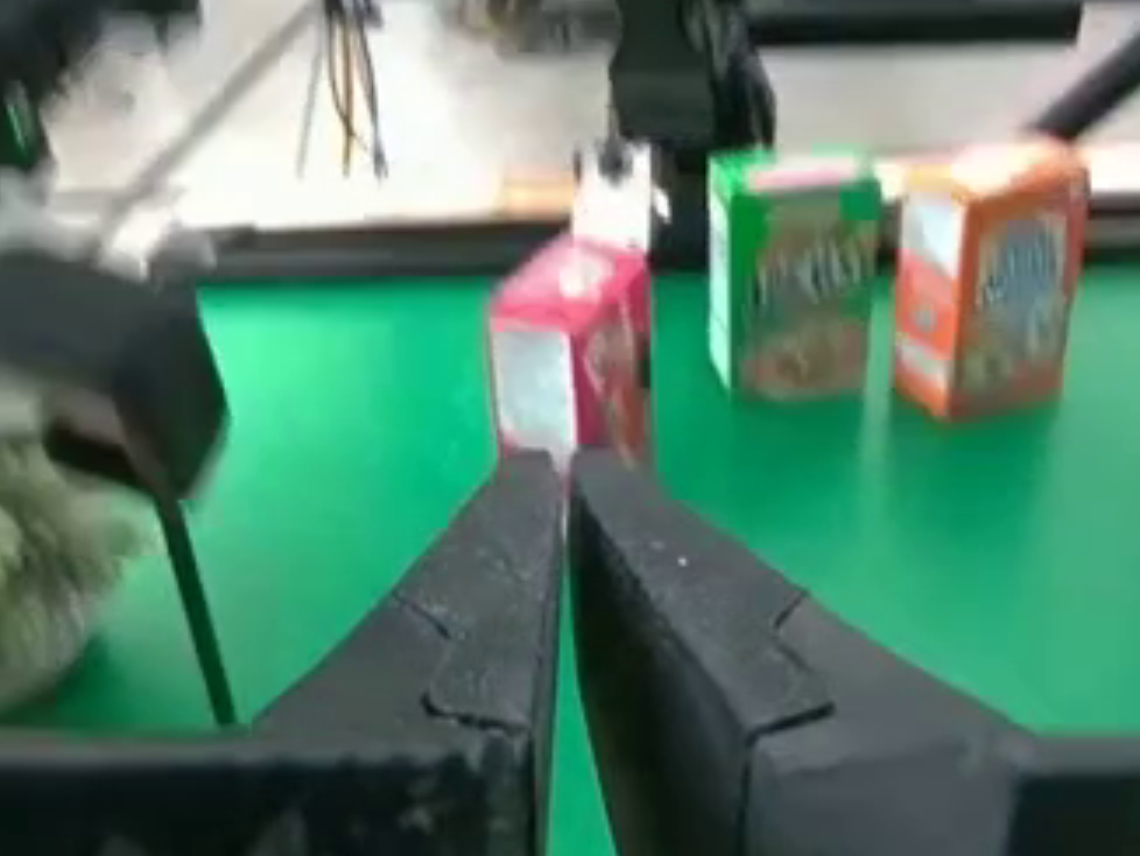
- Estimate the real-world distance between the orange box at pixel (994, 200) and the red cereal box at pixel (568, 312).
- ~8.3 inches
